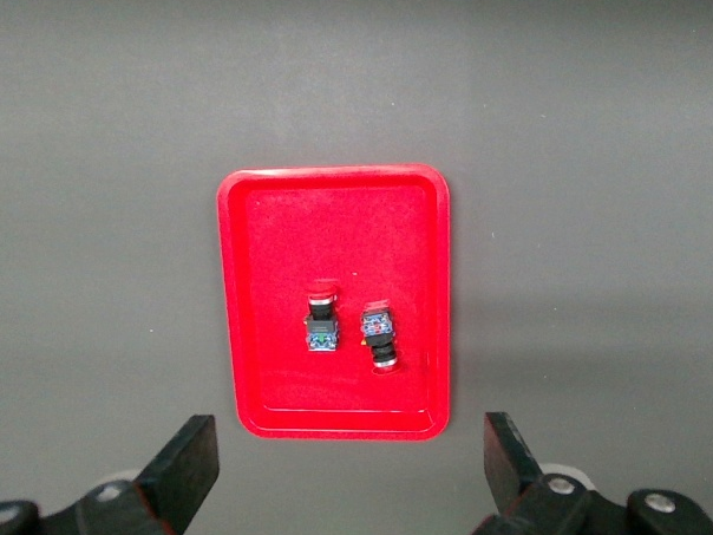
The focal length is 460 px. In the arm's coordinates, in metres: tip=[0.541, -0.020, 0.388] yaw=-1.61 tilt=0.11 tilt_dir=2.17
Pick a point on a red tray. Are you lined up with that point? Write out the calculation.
Red tray: pixel (366, 227)
Going straight down, the gripper lands at: (401, 271)
Gap right in the picture ≈ -0.041 m
Gap up in the picture ≈ 0.054 m
Picture right, in the arm's axes = (cos(yaw), sin(yaw)) = (cos(-1.61), sin(-1.61)) = (-0.039, -0.999)
Picture up, in the arm's axes = (-sin(yaw), cos(yaw)) = (0.999, -0.039)
Move = gap right * picture right + gap up * picture up = -0.041 * (-0.039, -0.999) + 0.054 * (0.999, -0.039) = (0.056, 0.039) m
New position = tip + move = (0.541, -0.020) + (0.056, 0.039) = (0.597, 0.019) m
Length of the move = sqrt(0.056^2 + 0.039^2) = 0.068 m
Lined up (within 0.02 m)? 0.068 >= 0.02, so no
